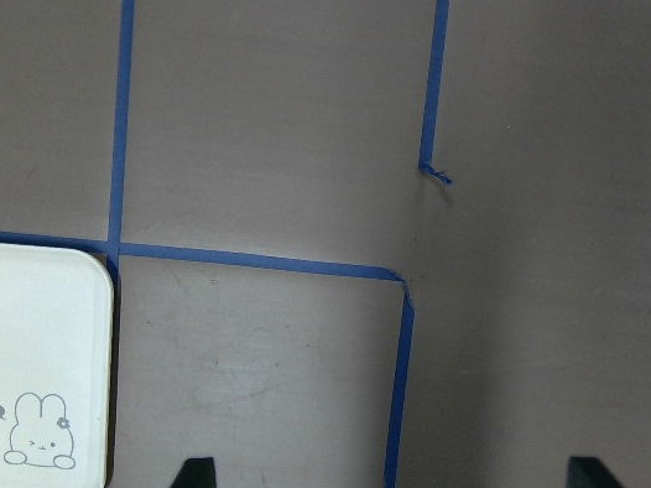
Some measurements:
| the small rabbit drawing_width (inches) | 2 |
